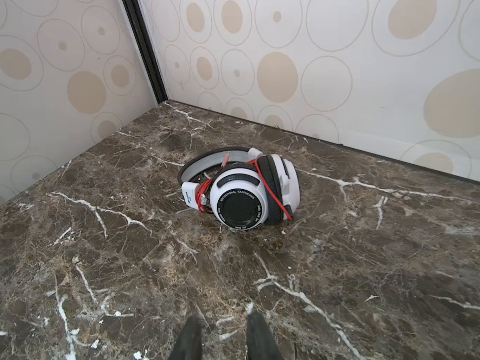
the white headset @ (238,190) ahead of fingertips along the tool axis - 0.234m
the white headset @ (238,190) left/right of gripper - Right
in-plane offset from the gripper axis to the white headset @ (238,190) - Right by 0.023m, down by 0.062m
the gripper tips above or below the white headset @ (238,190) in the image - Below
